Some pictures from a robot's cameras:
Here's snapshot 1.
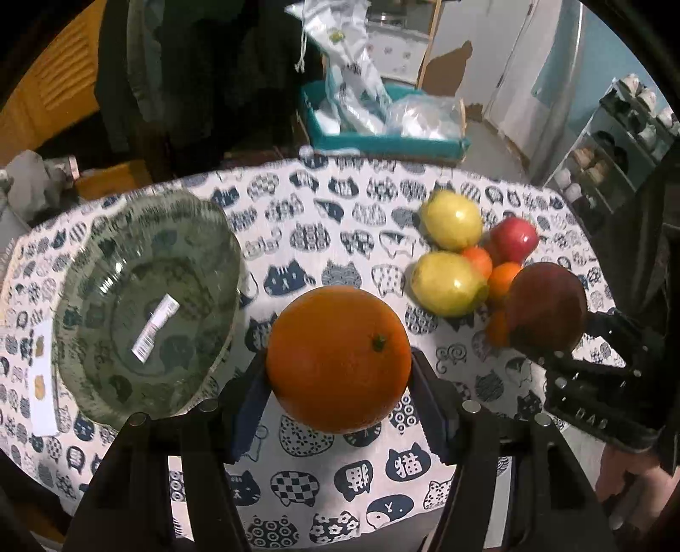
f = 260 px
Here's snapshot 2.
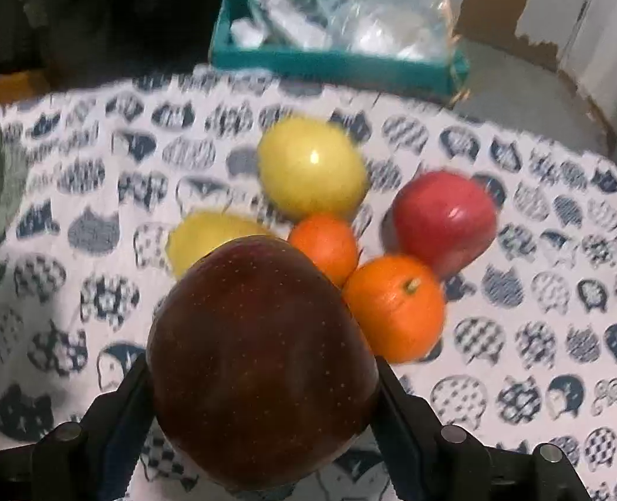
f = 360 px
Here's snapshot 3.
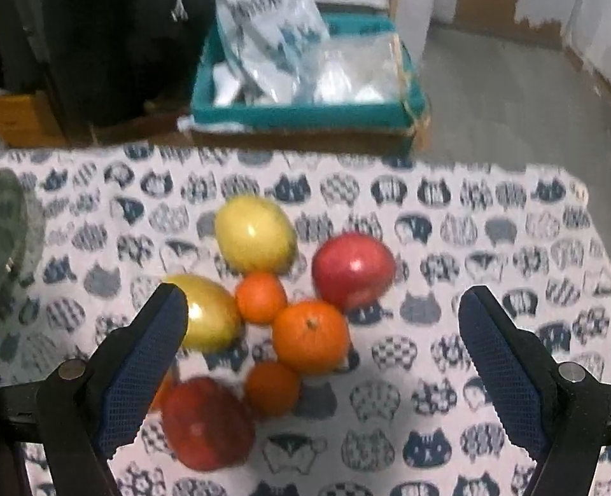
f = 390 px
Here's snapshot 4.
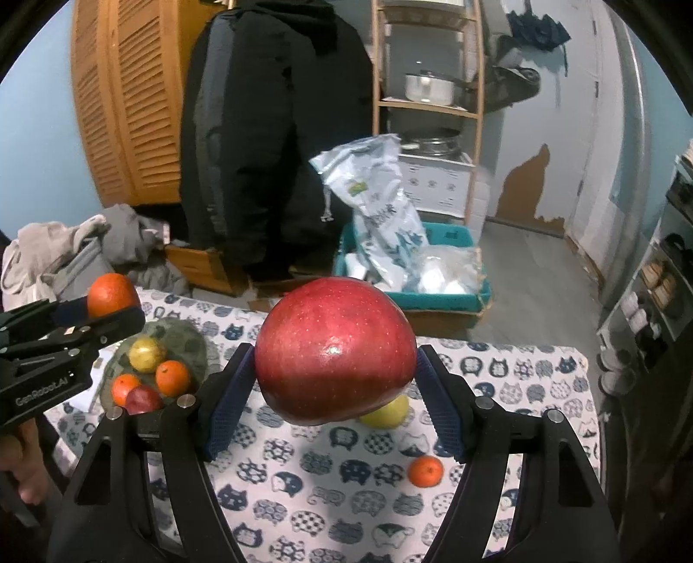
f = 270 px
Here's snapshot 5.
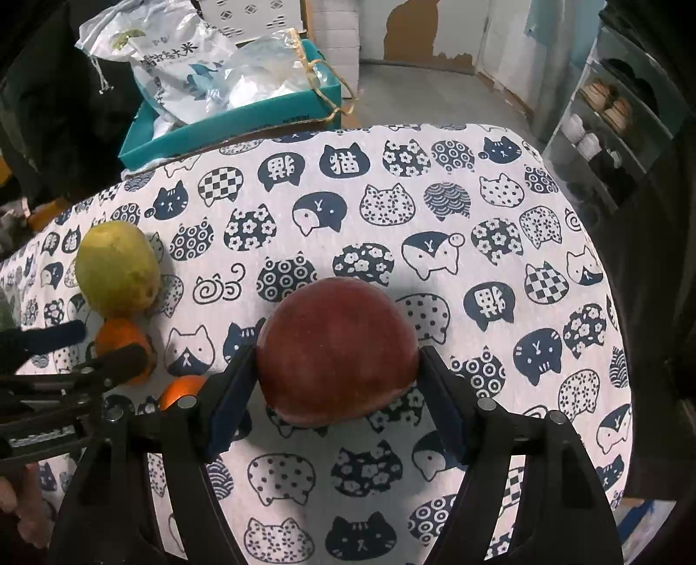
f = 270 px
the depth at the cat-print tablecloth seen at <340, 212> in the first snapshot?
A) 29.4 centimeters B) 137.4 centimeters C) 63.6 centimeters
A)
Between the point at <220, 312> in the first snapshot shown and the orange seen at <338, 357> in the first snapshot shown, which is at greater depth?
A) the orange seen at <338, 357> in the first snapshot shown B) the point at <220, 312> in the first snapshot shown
B)
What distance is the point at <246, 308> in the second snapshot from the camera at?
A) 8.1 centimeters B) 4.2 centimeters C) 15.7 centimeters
A)
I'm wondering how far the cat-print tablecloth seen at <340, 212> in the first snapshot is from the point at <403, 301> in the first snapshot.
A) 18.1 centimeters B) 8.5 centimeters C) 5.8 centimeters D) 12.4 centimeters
D)
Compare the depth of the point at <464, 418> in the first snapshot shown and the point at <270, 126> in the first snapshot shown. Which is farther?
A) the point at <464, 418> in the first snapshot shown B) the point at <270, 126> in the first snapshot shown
B)
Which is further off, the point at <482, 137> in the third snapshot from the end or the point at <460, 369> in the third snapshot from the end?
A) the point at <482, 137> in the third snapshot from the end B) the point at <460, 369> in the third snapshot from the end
A)
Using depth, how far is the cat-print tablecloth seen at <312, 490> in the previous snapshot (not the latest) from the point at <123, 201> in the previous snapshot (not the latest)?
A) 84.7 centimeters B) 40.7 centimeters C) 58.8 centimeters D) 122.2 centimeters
D)
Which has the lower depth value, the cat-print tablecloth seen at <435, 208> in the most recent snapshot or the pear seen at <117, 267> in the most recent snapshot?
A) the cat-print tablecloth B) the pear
B)
